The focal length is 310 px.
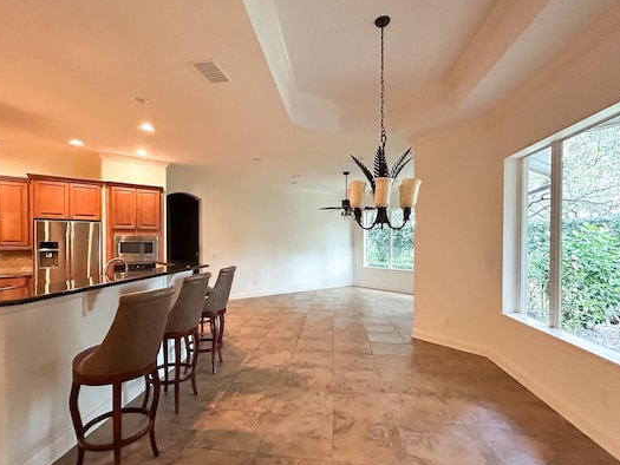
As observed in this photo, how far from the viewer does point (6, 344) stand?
159 cm

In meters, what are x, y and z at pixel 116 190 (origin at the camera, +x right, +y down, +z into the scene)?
(-3.21, -0.68, 5.01)

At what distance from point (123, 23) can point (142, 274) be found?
6.66ft

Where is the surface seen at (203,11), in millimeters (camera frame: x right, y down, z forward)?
(-670, -1370, 1994)

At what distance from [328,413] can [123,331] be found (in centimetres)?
176

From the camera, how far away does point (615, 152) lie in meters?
2.57

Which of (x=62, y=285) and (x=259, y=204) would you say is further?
(x=259, y=204)

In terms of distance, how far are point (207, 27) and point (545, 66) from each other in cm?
271

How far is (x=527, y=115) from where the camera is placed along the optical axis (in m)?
3.32

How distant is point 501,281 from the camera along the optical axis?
374cm

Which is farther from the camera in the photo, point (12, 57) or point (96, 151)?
point (96, 151)

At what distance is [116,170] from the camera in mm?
5291

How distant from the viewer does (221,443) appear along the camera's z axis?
2088 millimetres

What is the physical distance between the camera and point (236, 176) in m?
7.18

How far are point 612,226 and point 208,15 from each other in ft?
10.6

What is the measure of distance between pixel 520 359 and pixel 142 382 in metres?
3.85

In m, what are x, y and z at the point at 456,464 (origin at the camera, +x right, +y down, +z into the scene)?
(0.92, 1.48, 1.98)

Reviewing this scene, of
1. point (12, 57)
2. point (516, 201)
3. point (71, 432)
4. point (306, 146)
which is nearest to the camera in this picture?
point (71, 432)

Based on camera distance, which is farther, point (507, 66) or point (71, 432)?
point (507, 66)

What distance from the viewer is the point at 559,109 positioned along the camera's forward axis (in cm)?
288

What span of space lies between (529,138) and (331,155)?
2.85 m

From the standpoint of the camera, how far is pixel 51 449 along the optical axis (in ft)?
5.99

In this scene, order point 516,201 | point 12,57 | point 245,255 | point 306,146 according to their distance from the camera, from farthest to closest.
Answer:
point 245,255 → point 306,146 → point 516,201 → point 12,57
